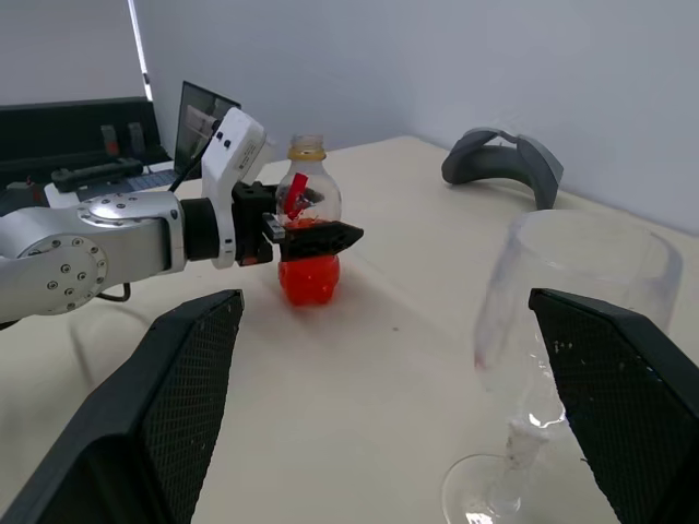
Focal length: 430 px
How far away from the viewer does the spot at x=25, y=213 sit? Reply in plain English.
The distance between the lens and the spot at x=25, y=213 is 10.5 in.
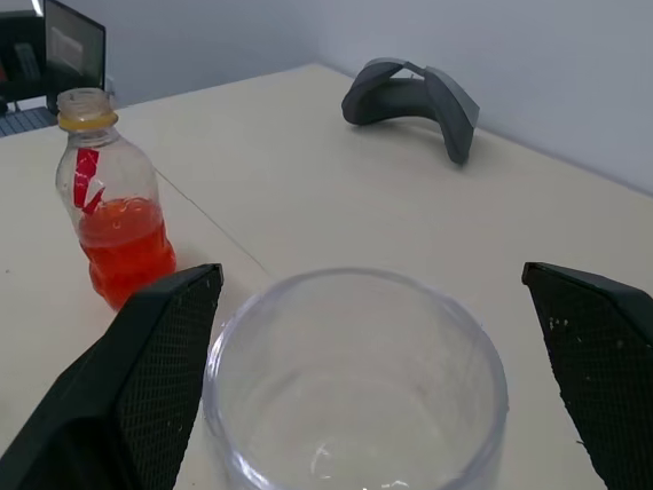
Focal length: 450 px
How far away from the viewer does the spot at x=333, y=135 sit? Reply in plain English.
The distance between the lens and the spot at x=333, y=135 is 22.8 in.
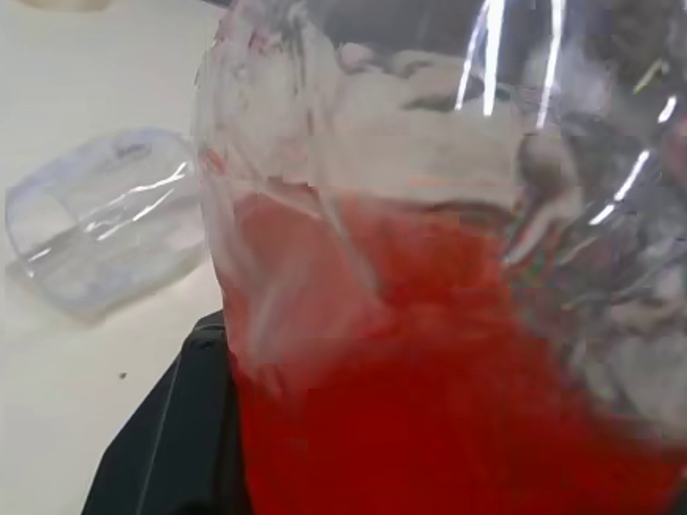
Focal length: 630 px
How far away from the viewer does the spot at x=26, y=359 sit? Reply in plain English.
The distance between the lens and the spot at x=26, y=359 is 9.7 in.
